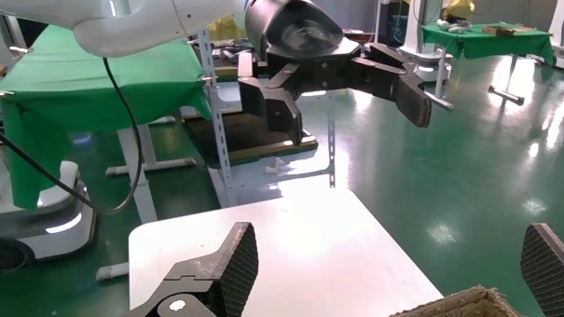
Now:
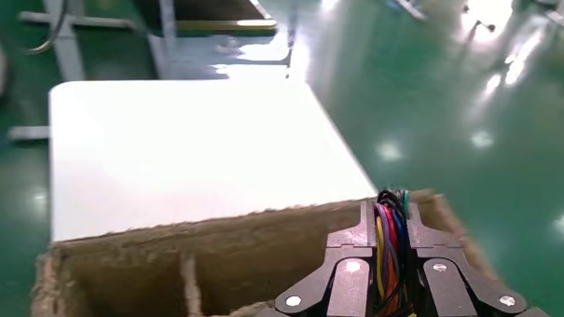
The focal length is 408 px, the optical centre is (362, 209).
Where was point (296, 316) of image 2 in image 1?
on the gripper
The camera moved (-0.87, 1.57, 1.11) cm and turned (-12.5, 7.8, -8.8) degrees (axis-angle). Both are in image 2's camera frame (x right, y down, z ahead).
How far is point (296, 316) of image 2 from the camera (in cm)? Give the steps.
Same point in image 1: it moves with the camera, so can't triangulate
Depth ≈ 9.5 cm
